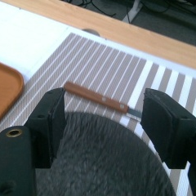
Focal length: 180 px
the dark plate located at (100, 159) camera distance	20.5 centimeters
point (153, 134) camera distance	9.4 centimeters
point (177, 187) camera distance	21.3 centimeters
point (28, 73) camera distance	27.7 centimeters
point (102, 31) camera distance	37.3 centimeters
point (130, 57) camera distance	31.5 centimeters
